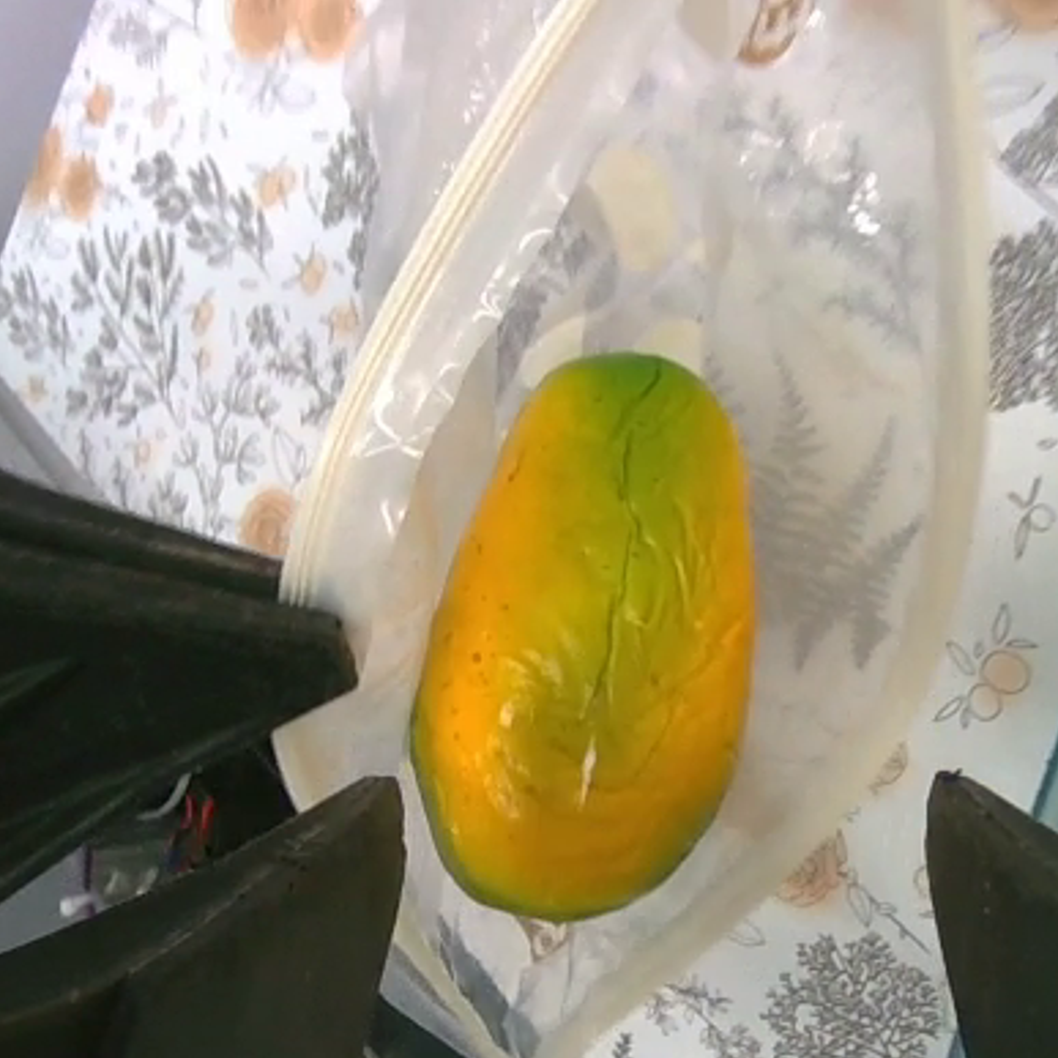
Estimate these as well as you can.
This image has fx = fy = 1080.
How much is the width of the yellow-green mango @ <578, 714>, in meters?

0.056m

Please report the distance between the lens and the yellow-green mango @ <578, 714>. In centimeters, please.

17.2cm

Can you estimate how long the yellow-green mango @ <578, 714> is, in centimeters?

10.5cm

